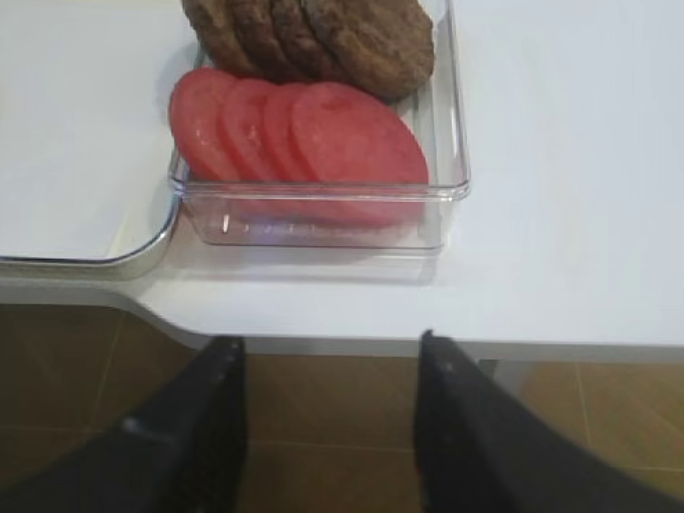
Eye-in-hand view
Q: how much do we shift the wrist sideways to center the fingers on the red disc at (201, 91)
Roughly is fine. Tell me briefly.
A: Probably 6cm left.
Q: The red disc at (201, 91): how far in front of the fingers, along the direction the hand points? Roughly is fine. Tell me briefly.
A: 22cm ahead.
